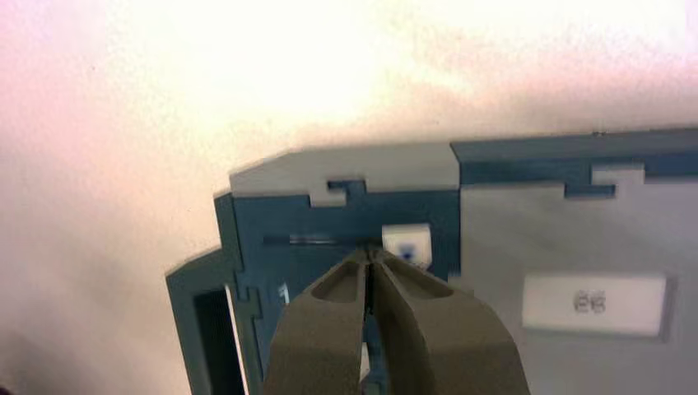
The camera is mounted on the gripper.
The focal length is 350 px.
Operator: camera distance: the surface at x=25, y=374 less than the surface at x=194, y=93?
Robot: No.
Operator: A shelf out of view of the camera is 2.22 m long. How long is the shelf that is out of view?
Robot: 2.22 m
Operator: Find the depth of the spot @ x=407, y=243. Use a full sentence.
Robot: The camera's distance to the spot @ x=407, y=243 comes out to 0.146 meters.
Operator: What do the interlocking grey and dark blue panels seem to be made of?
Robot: They seem to be made of plastic.
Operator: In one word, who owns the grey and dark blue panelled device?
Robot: Can't tell.
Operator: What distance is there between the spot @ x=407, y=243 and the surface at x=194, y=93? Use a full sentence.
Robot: The Euclidean distance from the spot @ x=407, y=243 to the surface at x=194, y=93 measures 0.191 meters.
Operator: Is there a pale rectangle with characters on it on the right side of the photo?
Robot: Yes, there is.
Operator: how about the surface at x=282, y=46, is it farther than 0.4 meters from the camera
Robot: No.
